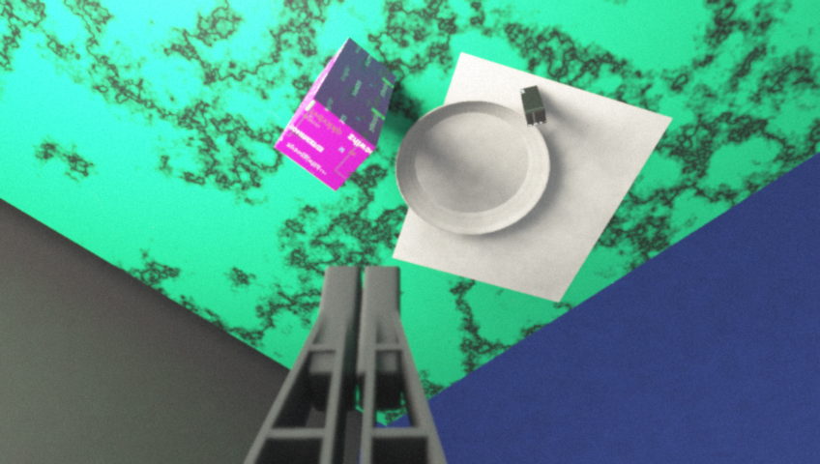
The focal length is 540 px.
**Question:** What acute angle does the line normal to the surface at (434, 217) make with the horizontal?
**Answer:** 49°

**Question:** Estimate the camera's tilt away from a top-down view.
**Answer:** 36°

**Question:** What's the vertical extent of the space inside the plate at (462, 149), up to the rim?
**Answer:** 1.5 centimetres

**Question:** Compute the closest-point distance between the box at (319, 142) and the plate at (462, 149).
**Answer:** 4.0 centimetres

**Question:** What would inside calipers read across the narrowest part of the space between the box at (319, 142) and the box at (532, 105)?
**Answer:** 12.0 centimetres

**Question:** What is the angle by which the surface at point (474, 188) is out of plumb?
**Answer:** 90°

